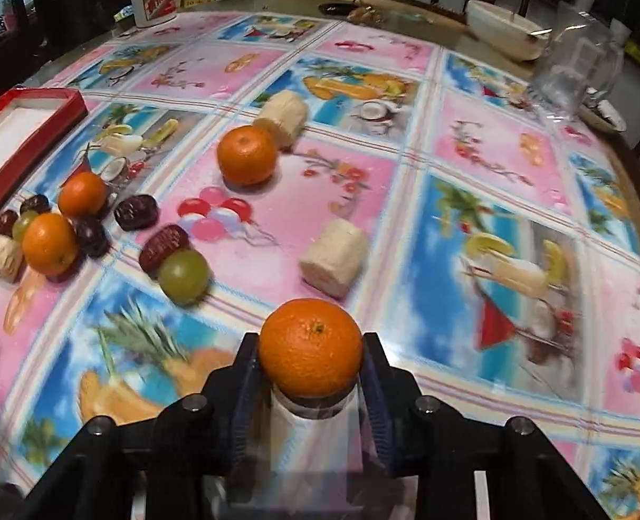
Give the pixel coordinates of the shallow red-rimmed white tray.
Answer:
(4,146)

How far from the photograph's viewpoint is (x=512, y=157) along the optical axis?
232mm

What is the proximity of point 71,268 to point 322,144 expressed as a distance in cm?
18.4

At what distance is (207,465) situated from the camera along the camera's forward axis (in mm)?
63

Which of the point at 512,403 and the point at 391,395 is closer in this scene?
the point at 391,395

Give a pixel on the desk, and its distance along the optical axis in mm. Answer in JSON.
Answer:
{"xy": [497, 189], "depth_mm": 208}

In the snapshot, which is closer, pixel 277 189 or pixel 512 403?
pixel 512 403

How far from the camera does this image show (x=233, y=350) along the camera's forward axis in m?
0.138

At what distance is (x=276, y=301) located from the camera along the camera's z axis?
15.2 cm

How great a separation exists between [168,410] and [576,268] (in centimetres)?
24.3

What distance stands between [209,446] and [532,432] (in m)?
0.081

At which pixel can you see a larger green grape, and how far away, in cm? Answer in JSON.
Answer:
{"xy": [183, 276], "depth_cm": 13.5}

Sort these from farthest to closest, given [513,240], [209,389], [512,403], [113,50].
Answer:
[113,50] → [513,240] → [512,403] → [209,389]

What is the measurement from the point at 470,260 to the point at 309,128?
0.473ft

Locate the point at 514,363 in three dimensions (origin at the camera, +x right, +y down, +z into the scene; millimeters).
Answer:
(101, 53, 140)

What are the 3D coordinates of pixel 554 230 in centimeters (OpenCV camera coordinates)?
(17.1, -2.1, 19.1)

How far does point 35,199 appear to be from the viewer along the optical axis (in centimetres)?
16.0

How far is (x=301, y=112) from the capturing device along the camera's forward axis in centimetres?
20.5

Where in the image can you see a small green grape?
[25,224]

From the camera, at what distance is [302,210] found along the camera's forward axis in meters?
0.183

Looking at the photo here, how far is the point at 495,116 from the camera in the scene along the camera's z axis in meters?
0.267
